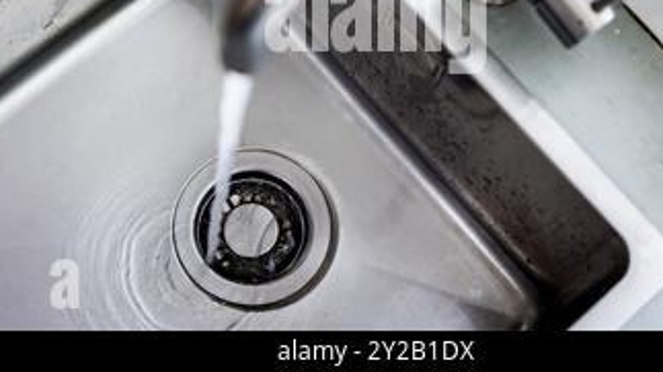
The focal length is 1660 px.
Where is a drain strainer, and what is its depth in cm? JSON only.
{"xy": [255, 231], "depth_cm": 110.0}
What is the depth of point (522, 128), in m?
1.02
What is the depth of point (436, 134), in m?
1.11
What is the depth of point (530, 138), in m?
1.02
